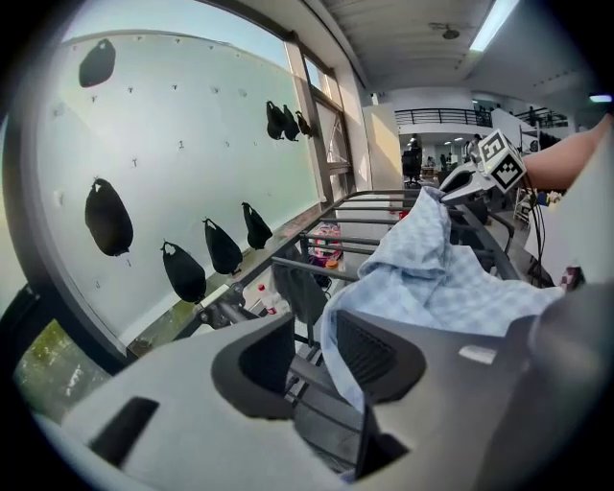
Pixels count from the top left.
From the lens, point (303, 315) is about 662 millimeters away.
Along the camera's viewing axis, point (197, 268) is 488 millimeters out.
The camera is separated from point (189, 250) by 478 millimeters.
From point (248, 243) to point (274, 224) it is 216 millimeters.
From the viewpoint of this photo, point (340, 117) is 1564 millimeters away.
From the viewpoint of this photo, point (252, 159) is 692 millimeters away.
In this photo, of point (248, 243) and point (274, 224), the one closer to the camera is point (248, 243).
